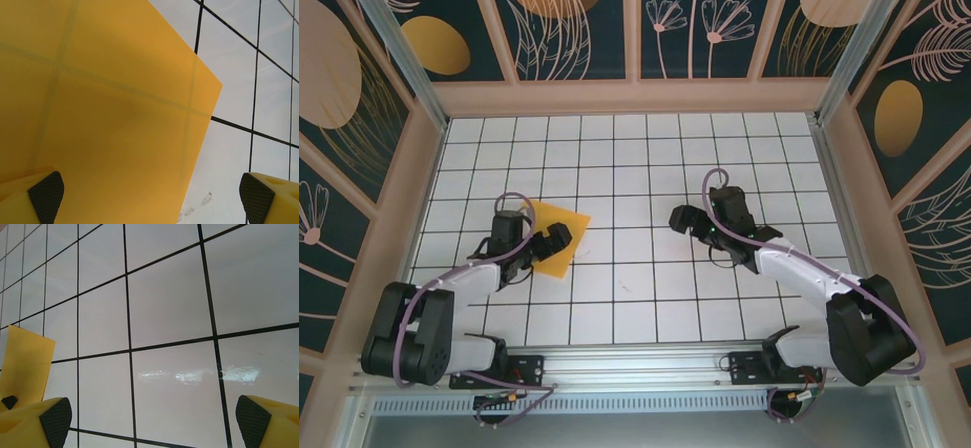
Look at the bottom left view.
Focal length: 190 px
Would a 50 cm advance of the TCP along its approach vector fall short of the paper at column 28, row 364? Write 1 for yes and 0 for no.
0
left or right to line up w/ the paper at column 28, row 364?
left
